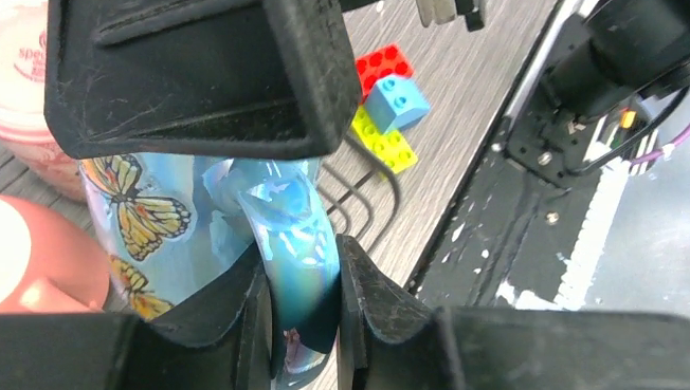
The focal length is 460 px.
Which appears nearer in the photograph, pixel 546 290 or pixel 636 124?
pixel 546 290

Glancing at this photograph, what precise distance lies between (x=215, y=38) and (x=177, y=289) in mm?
83

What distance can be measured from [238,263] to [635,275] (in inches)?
16.72

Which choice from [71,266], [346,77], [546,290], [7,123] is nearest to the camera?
[346,77]

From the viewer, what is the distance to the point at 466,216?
15.70 inches

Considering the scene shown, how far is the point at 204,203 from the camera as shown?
0.12 meters

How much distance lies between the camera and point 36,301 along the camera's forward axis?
0.649 feet

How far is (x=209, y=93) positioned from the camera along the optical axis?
0.08m

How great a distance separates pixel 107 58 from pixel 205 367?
67mm

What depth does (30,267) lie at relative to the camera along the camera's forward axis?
0.639ft

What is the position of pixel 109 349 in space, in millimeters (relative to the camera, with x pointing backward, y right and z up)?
(-31, -17, -11)

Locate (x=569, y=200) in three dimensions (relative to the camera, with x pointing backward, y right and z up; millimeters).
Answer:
(-428, 202, -5)

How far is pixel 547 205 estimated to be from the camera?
1.379ft

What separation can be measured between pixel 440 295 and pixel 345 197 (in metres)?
0.11

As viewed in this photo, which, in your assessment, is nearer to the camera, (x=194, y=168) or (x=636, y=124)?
(x=194, y=168)

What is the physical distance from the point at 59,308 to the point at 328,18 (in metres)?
0.21

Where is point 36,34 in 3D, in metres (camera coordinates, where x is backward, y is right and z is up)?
(-0.214, -0.154, 0.080)

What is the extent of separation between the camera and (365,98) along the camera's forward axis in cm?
37.6

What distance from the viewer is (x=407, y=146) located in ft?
1.26

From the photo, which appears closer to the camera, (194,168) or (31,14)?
(194,168)

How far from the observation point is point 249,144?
0.07 metres

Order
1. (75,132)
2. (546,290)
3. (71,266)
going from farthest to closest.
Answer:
(546,290)
(71,266)
(75,132)

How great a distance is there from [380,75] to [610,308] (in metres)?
0.28
